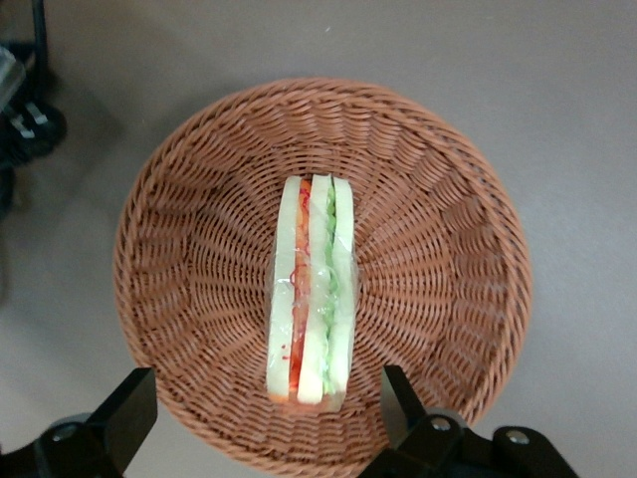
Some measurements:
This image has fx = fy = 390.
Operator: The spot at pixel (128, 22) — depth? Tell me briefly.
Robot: In this image, the depth of the spot at pixel (128, 22) is roughly 0.302 m.
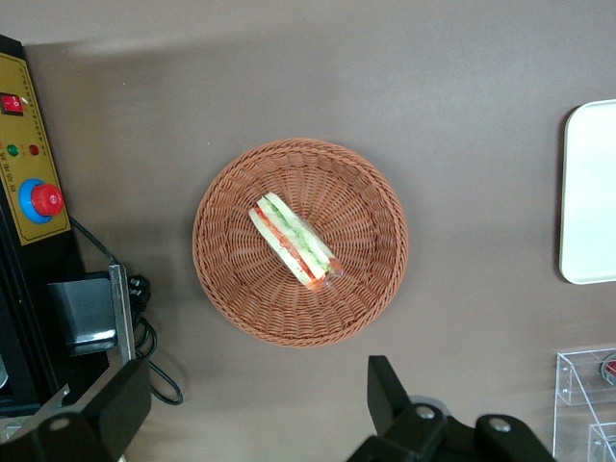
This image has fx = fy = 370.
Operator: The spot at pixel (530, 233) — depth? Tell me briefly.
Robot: In this image, the depth of the spot at pixel (530, 233) is roughly 0.557 m.
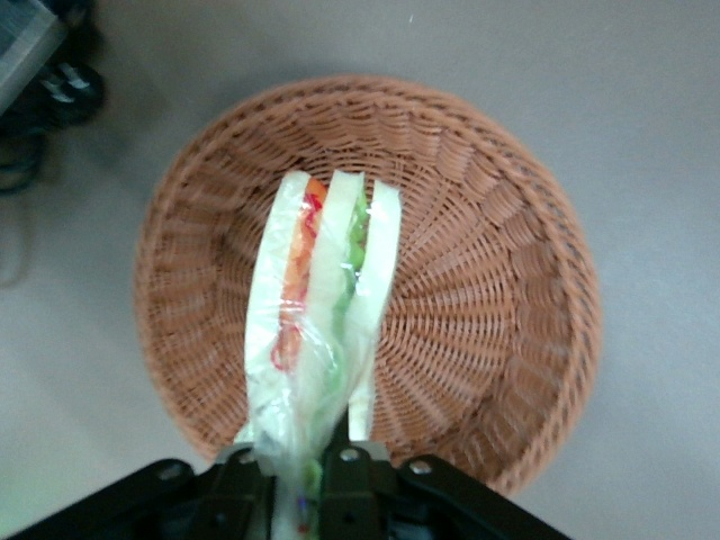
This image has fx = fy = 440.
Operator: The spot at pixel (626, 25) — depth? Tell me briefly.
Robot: In this image, the depth of the spot at pixel (626, 25) is roughly 0.251 m.
